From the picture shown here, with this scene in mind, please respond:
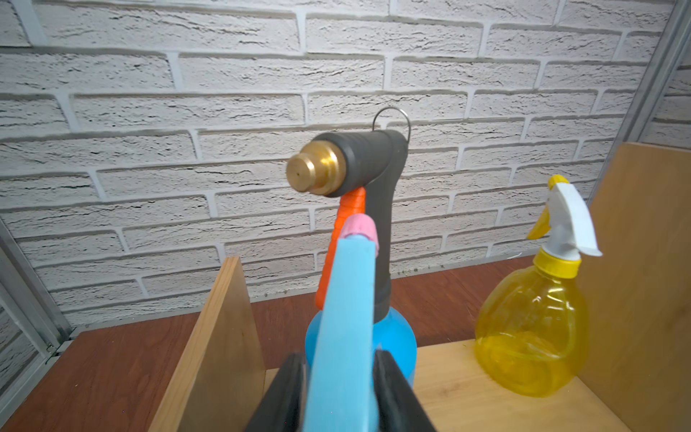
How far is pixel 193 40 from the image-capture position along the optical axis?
329 millimetres

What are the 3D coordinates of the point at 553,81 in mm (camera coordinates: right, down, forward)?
(412, -256, 467)

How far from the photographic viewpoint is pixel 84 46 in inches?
12.14

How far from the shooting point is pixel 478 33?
40.3cm

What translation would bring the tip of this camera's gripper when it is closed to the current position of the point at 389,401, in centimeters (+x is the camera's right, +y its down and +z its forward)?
(1.4, -0.3, -2.6)

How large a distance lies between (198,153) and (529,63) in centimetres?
60.0

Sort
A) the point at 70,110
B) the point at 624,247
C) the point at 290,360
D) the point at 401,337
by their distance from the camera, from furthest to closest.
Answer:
1. the point at 70,110
2. the point at 624,247
3. the point at 401,337
4. the point at 290,360

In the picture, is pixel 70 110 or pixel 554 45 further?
pixel 554 45

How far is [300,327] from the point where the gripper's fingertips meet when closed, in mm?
359

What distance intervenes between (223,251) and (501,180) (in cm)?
60.3

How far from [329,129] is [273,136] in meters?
0.095

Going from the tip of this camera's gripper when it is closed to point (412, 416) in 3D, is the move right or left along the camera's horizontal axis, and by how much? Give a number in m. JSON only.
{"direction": "right", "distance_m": 0.018}

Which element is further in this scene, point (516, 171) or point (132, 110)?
point (516, 171)

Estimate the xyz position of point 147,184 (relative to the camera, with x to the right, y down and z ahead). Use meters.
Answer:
(-0.308, -0.057, 0.388)

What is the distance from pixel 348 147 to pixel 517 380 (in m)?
0.280

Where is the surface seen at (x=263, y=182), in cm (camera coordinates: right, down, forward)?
(-13.5, -6.6, 42.7)

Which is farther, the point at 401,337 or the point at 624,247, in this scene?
the point at 624,247

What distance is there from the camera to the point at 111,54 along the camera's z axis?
31.7 centimetres

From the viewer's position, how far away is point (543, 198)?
58.2 cm

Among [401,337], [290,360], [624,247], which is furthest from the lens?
[624,247]

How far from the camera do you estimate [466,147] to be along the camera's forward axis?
19.13 inches

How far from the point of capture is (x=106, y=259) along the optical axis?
419 millimetres

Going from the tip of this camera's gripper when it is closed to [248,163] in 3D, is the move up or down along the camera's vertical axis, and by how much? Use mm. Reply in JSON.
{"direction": "up", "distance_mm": 143}

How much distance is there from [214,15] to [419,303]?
53.6cm

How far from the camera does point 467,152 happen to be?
49.0 cm

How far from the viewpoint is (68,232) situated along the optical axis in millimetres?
389

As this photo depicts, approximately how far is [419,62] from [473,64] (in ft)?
0.340
